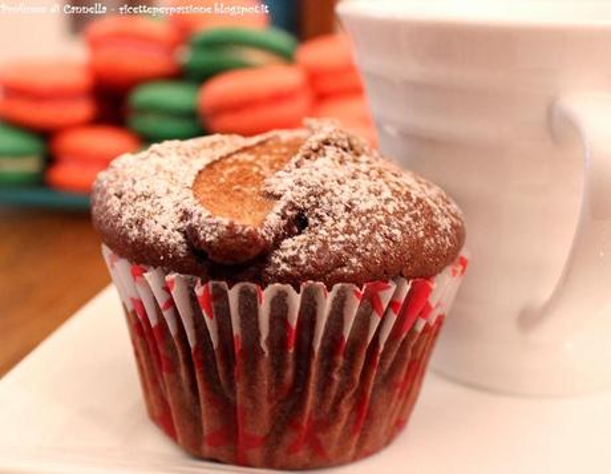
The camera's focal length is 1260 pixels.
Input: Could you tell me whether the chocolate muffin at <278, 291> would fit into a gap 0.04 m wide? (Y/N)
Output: N
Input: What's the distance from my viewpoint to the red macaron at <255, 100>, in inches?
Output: 17.9 in
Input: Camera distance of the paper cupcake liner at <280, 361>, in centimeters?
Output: 23.6 cm
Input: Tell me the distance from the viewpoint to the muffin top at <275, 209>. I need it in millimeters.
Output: 230 mm
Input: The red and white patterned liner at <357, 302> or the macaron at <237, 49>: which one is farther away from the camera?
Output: The macaron
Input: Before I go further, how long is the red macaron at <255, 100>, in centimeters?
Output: 4.1 cm
